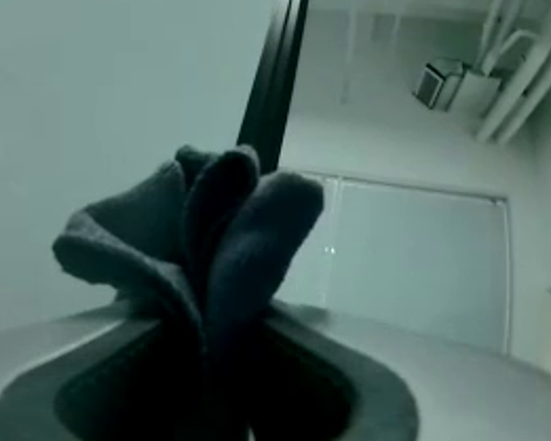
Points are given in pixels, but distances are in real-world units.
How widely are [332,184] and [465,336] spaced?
1.27 metres

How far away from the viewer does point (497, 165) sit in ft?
6.98

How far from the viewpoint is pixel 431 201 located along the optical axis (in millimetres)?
2123

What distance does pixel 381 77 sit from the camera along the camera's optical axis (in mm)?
2409

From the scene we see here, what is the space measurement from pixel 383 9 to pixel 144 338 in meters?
2.83

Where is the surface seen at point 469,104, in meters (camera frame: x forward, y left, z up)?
(2.181, -1.485, 0.787)

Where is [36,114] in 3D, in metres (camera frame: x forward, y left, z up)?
(0.160, 0.152, 0.062)

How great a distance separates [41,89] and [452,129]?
261.4 cm

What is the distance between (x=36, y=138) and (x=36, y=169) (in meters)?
0.02

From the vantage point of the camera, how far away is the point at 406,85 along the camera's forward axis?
2.37 metres

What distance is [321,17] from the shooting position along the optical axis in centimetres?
243.9

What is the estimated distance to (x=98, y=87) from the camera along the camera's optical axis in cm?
16.6

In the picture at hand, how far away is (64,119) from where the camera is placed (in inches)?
6.25

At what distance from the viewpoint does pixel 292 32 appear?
16.5cm

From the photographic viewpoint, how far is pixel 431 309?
1.94 metres

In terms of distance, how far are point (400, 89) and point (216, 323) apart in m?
2.69

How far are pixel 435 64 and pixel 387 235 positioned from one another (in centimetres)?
125.6

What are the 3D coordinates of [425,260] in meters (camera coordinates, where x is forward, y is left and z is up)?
(2.021, -0.935, -0.271)
